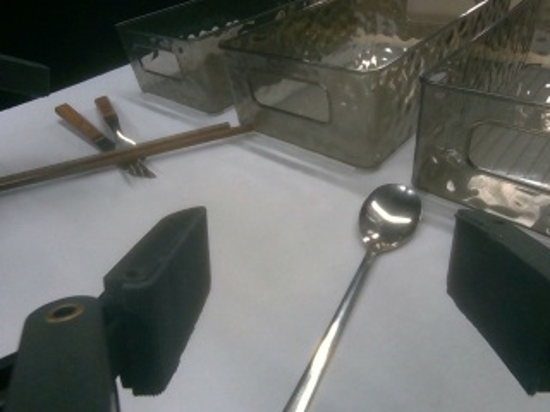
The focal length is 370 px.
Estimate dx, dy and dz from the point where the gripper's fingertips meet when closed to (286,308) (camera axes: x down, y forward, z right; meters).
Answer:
(0.047, 0.085, -0.009)

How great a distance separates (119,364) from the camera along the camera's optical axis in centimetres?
7.1

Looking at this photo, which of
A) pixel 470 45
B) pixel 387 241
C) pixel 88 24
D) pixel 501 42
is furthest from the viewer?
pixel 88 24

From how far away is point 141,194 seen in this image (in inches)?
11.72

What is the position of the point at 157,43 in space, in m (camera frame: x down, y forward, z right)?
(-0.163, 0.380, -0.118)

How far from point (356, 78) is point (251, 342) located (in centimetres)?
16.8

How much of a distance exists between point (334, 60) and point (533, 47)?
20.8 cm

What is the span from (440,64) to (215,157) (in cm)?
19.0

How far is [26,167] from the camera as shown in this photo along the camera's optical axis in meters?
0.359

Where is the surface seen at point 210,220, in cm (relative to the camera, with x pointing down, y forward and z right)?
(1.0, 26.1, -4.4)

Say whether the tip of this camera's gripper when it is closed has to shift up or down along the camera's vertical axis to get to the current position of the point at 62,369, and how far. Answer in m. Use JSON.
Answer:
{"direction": "down", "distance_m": 0.017}

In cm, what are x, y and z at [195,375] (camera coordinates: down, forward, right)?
(7.9, 17.7, -3.7)

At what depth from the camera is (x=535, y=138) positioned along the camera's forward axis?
0.581ft

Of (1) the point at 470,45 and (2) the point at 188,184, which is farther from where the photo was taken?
(2) the point at 188,184

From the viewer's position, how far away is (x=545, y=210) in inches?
7.59

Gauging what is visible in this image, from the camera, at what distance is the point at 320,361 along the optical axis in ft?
0.562

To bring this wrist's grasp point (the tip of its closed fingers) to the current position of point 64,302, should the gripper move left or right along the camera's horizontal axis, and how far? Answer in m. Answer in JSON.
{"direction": "left", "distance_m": 0.054}

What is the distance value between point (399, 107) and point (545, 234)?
0.412 feet

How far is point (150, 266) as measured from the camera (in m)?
0.075

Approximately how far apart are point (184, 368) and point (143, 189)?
0.539ft

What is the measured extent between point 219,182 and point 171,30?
286 millimetres

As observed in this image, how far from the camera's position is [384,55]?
1.474ft

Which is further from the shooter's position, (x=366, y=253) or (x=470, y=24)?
(x=470, y=24)

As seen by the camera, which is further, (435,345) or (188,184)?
(188,184)

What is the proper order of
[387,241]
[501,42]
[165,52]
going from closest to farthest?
1. [387,241]
2. [501,42]
3. [165,52]

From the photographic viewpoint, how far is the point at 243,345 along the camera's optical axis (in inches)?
7.26

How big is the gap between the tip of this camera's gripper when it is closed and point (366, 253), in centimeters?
11.3
